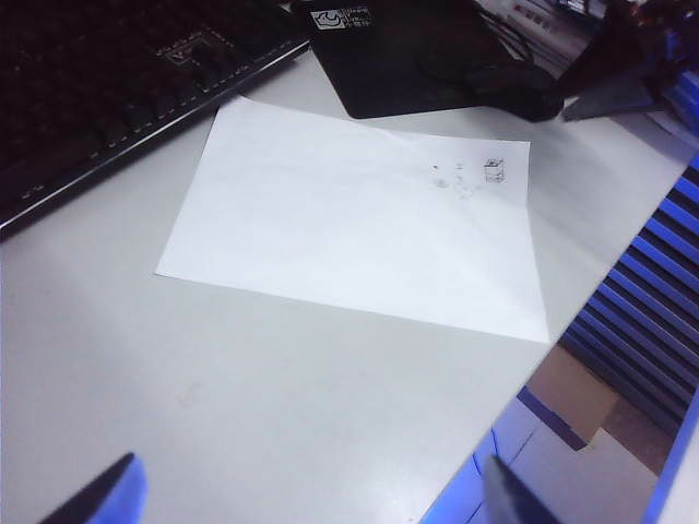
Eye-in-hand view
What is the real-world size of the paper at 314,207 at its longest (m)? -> 0.291 meters
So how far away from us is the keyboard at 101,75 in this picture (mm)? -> 391 millimeters
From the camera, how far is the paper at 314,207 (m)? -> 0.411 meters
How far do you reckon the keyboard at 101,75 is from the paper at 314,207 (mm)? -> 195 millimeters
